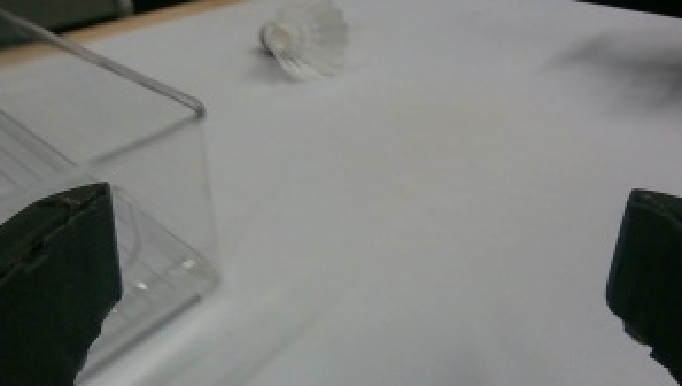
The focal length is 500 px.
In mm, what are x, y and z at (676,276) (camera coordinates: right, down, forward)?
(50, 13, 77)

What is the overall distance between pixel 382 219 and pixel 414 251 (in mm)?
26

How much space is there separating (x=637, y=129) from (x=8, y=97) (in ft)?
1.299

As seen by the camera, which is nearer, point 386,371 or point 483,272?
point 386,371

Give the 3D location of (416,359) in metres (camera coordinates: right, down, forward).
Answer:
(0.027, 0.059, 0.179)

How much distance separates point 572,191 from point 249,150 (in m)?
0.178

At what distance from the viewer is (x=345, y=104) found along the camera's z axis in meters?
0.339

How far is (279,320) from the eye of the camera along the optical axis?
190mm

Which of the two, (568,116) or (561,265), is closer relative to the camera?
(561,265)

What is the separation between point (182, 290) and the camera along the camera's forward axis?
7.60 inches

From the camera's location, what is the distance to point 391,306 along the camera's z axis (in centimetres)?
19.9

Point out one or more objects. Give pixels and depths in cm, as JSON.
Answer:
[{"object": "shuttlecock", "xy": [304, 35], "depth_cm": 38.5}]

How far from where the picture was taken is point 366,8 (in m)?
0.515

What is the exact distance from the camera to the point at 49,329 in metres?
0.068

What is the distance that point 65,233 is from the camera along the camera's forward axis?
72 mm

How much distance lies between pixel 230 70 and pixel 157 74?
0.054 m

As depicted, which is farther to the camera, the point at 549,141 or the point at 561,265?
the point at 549,141

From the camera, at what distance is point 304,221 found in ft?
0.778
